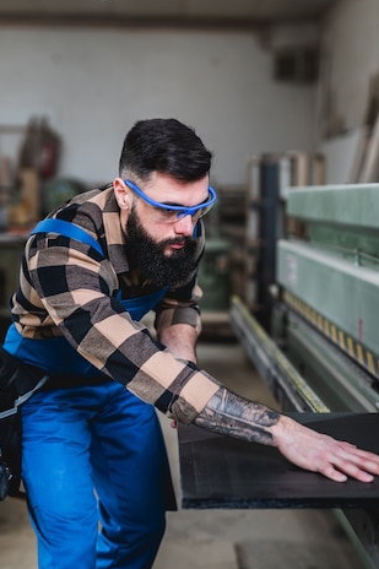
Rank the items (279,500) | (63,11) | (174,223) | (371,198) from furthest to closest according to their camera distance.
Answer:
(63,11) → (371,198) → (174,223) → (279,500)

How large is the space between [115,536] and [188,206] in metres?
1.00

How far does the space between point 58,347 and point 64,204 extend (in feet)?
1.24

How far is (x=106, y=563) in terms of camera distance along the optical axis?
2.21 m

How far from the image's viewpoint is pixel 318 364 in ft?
10.3

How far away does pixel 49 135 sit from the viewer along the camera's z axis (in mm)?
9543

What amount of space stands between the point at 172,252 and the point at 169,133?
29 centimetres

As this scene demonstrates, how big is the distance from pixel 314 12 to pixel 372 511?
340 inches

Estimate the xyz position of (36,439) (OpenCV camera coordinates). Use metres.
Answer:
(-0.40, 0.40, 2.01)

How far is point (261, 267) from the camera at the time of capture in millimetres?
6698

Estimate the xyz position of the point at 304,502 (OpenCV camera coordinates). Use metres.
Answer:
(0.22, 0.41, 1.48)

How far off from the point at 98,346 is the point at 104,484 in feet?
2.19

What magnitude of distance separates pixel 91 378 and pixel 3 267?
12.7 feet

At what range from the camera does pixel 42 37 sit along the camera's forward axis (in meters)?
9.59

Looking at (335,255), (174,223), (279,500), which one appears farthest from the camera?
(335,255)

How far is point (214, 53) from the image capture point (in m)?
9.67

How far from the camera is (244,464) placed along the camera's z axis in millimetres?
1678

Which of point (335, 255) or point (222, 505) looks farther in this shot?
point (335, 255)

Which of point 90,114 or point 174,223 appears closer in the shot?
point 174,223

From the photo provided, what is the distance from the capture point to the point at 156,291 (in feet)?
7.22

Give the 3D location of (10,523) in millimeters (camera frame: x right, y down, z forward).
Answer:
(-757, 1009, 3297)

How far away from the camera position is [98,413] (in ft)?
7.09

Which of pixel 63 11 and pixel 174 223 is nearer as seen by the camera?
pixel 174 223
